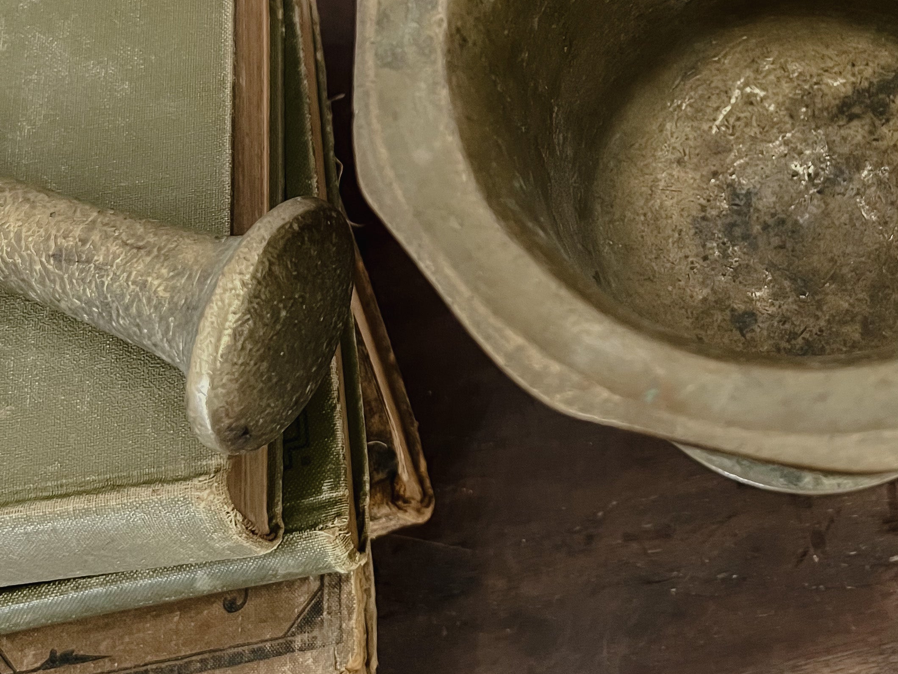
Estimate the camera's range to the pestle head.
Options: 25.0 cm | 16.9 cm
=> 25.0 cm
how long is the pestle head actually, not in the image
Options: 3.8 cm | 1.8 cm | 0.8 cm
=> 3.8 cm
